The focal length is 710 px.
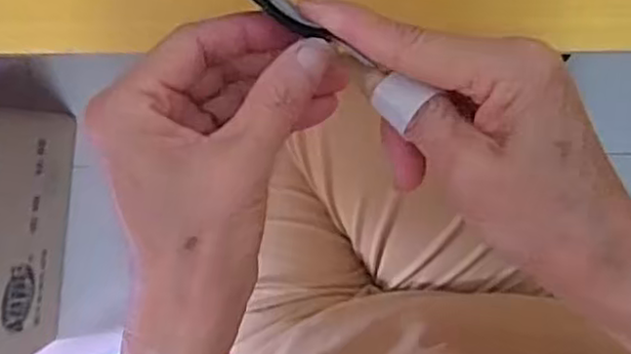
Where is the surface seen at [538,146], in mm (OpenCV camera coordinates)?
(69, -10, 218)

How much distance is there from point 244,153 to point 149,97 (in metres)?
0.039

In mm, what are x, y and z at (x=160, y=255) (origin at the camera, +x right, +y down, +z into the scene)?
(-49, 25, 232)

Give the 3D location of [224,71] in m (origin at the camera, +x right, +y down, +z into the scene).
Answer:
(-0.034, -0.040, 0.265)

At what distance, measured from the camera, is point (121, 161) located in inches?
9.29

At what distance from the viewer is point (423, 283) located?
0.446 meters

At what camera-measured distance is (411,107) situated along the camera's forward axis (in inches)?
9.59

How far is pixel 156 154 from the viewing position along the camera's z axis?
0.233 meters

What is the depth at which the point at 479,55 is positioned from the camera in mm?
224

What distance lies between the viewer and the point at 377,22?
0.773 feet

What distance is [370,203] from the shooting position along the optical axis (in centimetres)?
42.7

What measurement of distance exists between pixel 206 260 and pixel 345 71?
93mm

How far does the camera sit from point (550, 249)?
0.720 ft

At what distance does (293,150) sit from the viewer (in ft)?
1.449

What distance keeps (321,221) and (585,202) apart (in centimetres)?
26.1
